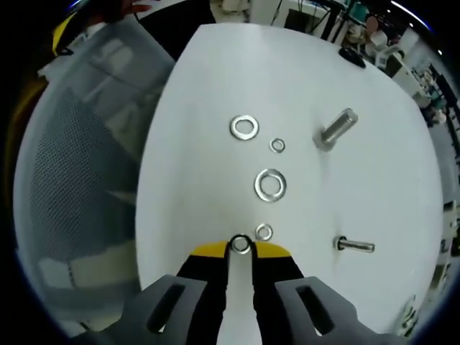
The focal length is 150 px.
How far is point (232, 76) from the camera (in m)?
0.201
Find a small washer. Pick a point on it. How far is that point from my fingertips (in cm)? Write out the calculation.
Where the fingertips would meet: at (239, 245), depth: about 12.5 cm
Small washer: at (240, 136), depth: about 17.3 cm
Forward = object depth - fingertip depth = 17.3 - 12.5 = 4.8 cm
Right of the fingertips: about 0.2 cm
Down from the fingertips: about -10.7 cm
Straight-line distance = sqrt(forward^2 + right^2 + down^2) = sqrt(4.8^2 + 0.2^2 + (-10.7)^2) = 11.7 cm
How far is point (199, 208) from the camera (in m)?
0.152
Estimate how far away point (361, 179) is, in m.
0.164
